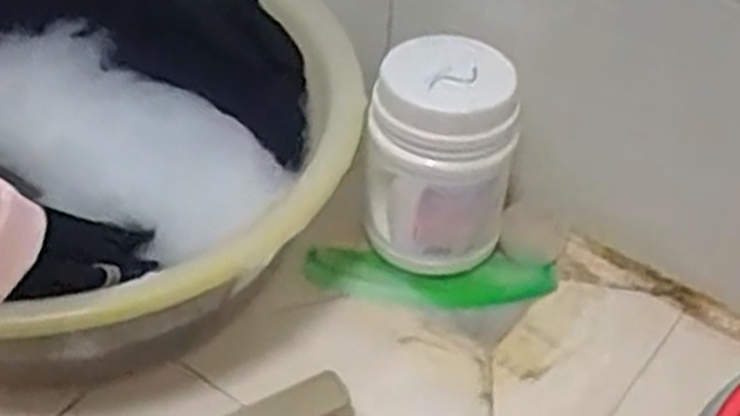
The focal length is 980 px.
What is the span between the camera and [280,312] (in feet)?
2.492

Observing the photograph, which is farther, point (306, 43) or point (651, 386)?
point (306, 43)

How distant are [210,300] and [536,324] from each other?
0.254 meters

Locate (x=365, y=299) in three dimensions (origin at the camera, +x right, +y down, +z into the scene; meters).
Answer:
(-0.003, 0.072, 0.765)

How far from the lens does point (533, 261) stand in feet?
2.636

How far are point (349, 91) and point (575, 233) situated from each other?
0.220 metres

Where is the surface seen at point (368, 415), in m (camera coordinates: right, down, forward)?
(-0.001, 0.147, 0.689)

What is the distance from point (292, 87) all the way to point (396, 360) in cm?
23.5

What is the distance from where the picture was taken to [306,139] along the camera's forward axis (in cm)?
75.7

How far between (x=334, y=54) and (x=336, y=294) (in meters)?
0.185

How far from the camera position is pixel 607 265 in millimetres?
784

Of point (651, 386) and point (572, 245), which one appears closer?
point (651, 386)

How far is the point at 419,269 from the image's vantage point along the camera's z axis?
0.772 meters

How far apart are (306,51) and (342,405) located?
0.280m

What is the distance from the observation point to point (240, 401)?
68.6 cm

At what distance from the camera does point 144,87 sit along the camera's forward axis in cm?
80.7

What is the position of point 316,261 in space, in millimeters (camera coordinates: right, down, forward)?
(-43, 43, 786)

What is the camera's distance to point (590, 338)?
2.453 feet

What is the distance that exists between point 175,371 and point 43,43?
1.049 ft

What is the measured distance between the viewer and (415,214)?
73.7 centimetres

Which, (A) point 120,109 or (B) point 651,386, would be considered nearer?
(B) point 651,386
